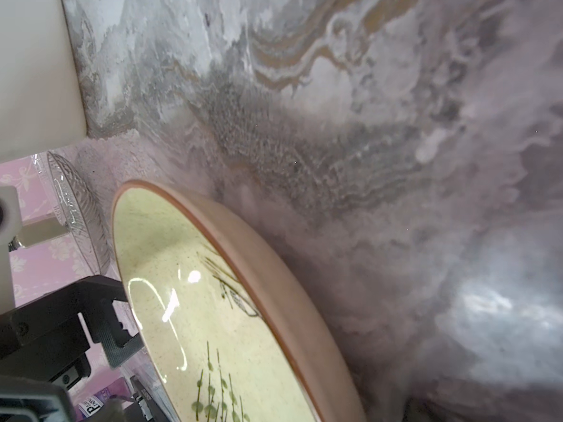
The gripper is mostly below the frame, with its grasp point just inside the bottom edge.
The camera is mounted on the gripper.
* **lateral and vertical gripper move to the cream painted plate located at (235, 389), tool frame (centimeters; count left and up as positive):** (1.4, -7.2)
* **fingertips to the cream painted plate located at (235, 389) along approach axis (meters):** 0.068
